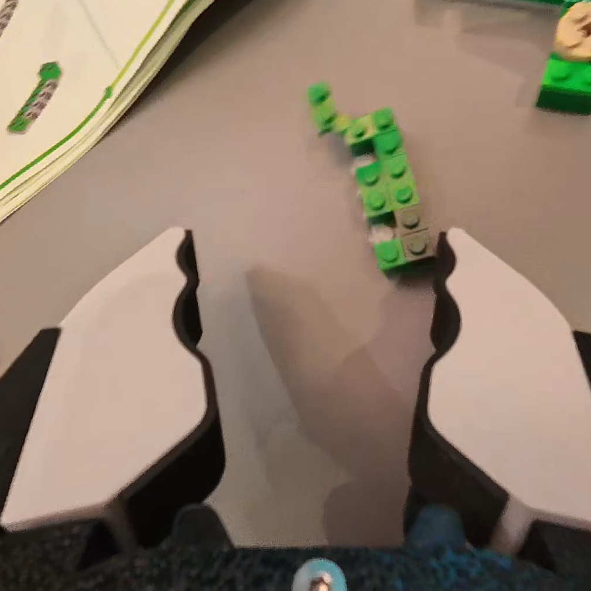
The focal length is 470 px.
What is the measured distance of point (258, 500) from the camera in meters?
0.154

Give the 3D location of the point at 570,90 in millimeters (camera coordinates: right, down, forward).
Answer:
(77, -58, 124)

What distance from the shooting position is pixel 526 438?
7.0cm

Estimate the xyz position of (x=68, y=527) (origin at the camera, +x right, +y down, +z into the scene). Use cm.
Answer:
(-2.8, 2.9, 6.2)

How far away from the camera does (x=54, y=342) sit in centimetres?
8.9

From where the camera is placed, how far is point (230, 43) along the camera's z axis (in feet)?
0.573

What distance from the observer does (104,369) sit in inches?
3.27

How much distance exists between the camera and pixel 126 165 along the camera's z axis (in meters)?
0.183

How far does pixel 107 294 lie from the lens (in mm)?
101

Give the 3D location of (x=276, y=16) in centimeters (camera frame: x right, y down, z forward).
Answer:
(-0.7, -10.6, 17.0)

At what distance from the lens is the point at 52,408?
77 mm

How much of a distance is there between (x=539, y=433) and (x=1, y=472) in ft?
0.253

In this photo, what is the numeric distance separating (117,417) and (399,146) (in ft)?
0.346

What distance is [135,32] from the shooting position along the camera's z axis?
0.170 meters
